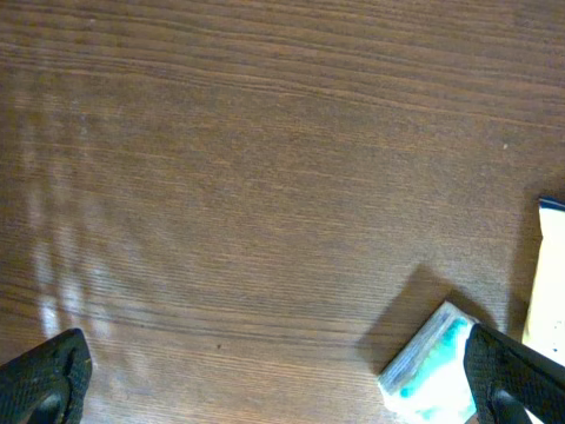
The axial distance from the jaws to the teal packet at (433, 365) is 101 mm.
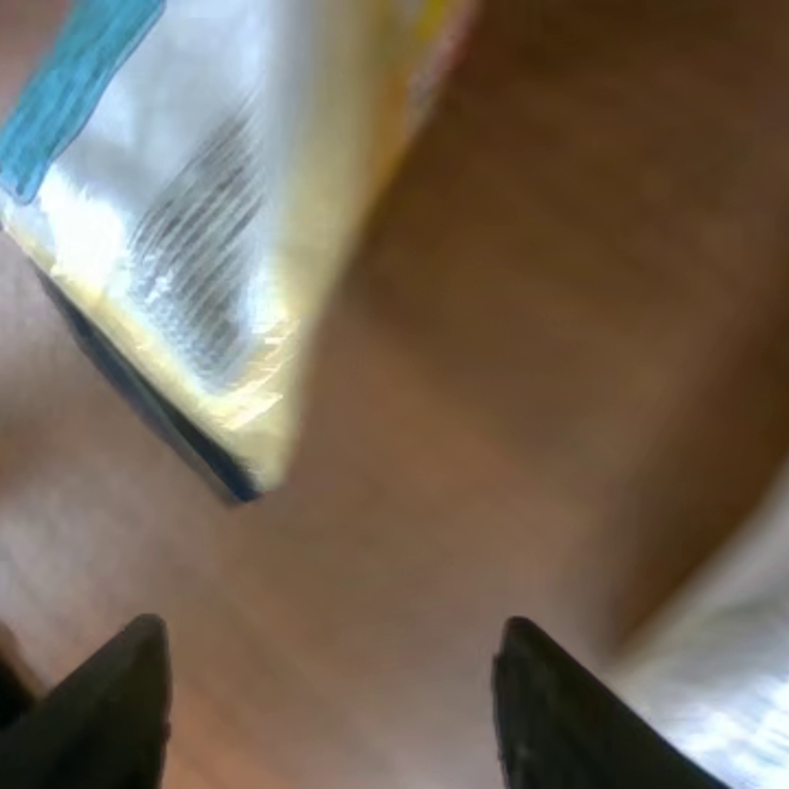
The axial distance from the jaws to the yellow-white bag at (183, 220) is 89 mm.
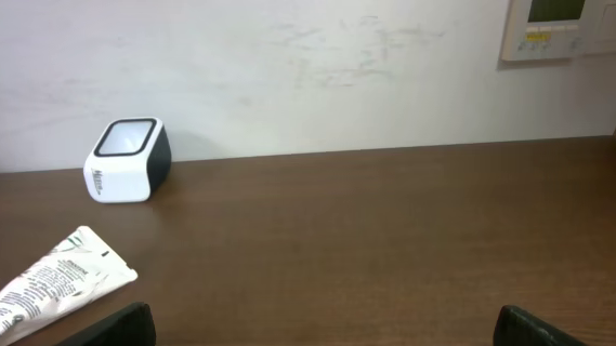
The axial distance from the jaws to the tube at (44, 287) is 170 mm.
